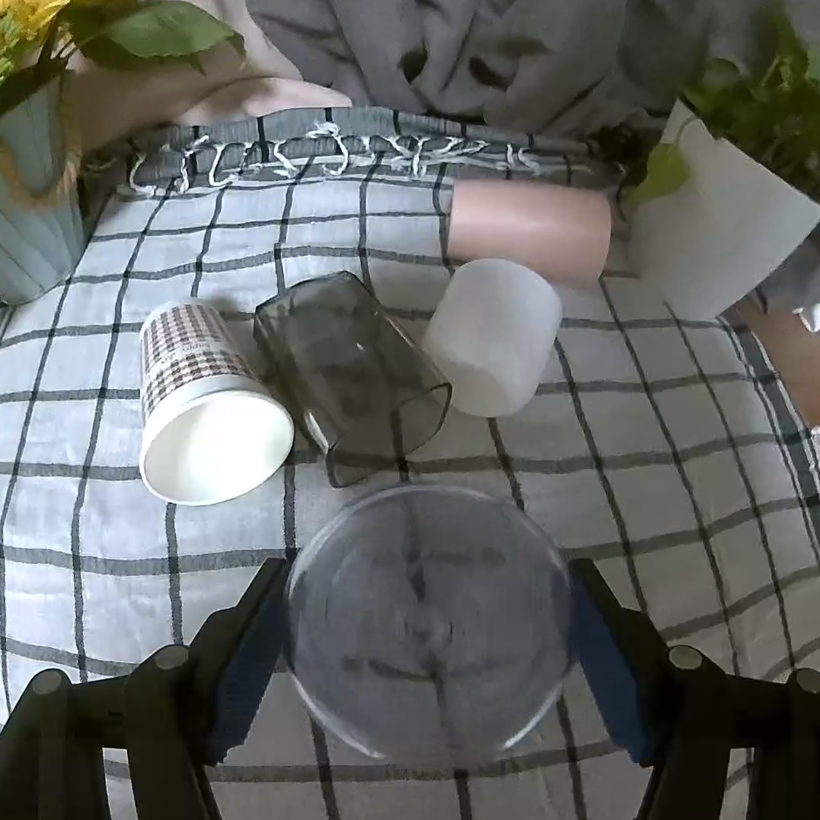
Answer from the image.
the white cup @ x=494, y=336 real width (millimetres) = 62
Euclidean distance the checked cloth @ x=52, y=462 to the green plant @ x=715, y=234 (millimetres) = 453
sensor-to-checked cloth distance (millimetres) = 208
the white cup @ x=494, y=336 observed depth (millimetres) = 217
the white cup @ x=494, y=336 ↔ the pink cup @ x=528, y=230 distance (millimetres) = 111
